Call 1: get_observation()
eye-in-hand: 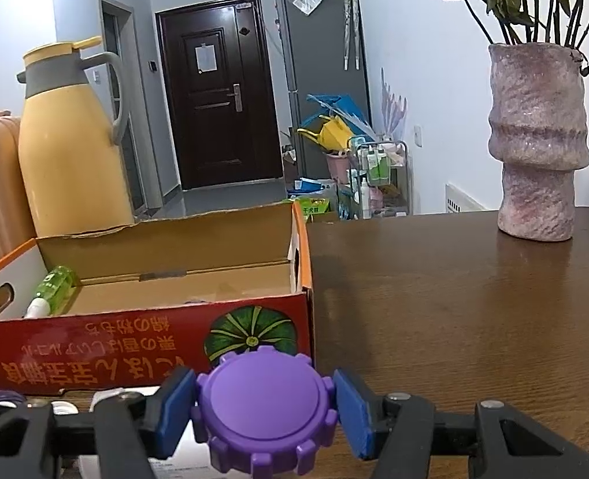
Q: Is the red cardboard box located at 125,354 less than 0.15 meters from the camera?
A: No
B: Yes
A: A: No
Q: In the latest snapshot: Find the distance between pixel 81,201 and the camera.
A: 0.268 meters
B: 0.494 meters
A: B: 0.494 meters
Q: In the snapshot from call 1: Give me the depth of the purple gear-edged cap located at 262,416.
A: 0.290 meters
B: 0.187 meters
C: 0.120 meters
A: C: 0.120 meters
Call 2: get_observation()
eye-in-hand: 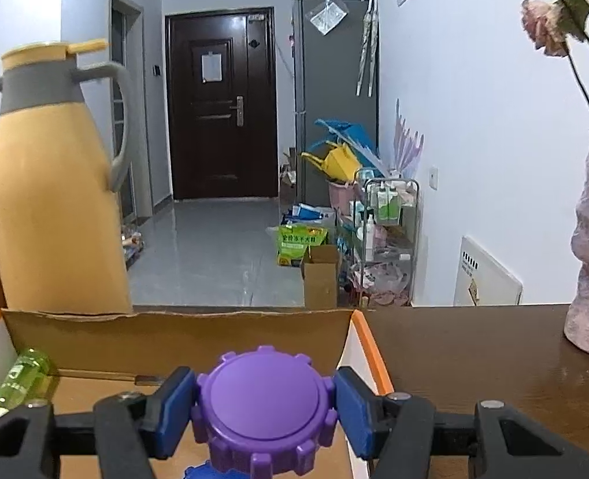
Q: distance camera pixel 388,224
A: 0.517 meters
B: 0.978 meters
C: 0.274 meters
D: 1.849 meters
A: D: 1.849 meters
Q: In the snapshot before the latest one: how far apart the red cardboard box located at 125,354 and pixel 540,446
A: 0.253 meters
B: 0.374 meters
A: A: 0.253 meters
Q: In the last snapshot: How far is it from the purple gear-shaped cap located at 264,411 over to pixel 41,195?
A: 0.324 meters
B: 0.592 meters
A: A: 0.324 meters
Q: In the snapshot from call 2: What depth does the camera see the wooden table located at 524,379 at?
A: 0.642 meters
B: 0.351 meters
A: B: 0.351 meters
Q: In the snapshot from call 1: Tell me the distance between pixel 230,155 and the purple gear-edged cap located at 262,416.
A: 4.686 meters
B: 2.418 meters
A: A: 4.686 meters
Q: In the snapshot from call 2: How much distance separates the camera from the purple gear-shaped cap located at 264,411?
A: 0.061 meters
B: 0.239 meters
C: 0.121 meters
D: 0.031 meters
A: C: 0.121 meters
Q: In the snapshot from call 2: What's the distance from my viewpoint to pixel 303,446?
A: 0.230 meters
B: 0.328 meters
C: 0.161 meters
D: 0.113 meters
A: D: 0.113 meters
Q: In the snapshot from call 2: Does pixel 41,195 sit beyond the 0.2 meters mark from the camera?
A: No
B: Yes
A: B: Yes
